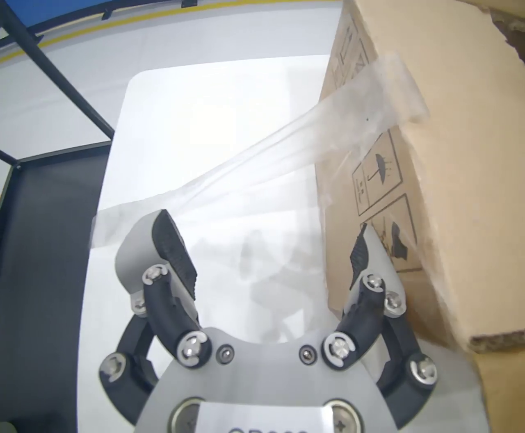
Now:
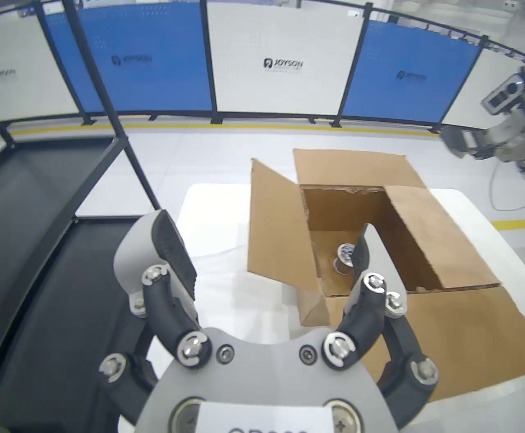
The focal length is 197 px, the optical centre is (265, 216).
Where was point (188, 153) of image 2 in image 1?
[159, 54]
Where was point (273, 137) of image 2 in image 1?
[272, 14]
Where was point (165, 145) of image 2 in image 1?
[127, 48]
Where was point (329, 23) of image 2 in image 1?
out of view
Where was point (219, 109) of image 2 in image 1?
out of view
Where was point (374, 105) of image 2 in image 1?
out of view
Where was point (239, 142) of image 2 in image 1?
[225, 27]
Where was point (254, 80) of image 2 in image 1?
out of view
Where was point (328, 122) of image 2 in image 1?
out of view
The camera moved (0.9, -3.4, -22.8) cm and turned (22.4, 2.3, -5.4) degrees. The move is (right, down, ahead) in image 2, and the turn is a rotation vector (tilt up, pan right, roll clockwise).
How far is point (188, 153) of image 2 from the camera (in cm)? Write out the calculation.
In image 1: (159, 54)
Lens distortion: too large to triangulate
Estimated depth ≈ 187.9 cm
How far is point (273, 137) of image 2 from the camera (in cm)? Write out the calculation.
In image 1: (272, 14)
Lens distortion: too large to triangulate
Estimated depth ≈ 221.4 cm
